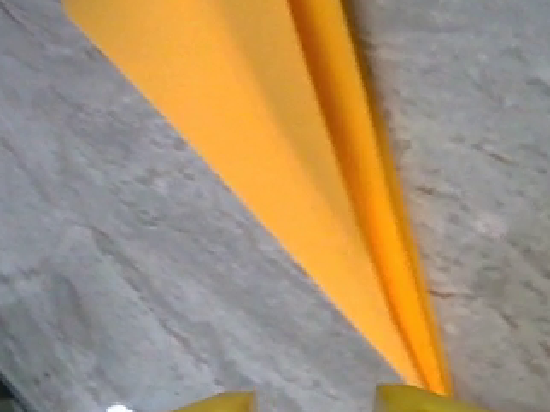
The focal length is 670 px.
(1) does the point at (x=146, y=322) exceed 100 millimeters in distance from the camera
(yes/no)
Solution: yes
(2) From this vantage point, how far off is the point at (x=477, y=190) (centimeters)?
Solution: about 9.3 centimeters
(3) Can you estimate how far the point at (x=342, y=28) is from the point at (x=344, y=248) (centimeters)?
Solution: about 3.8 centimeters
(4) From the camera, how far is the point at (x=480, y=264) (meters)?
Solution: about 0.096 meters
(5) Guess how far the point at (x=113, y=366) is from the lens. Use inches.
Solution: about 9.1 inches
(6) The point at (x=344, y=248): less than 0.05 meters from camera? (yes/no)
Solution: no
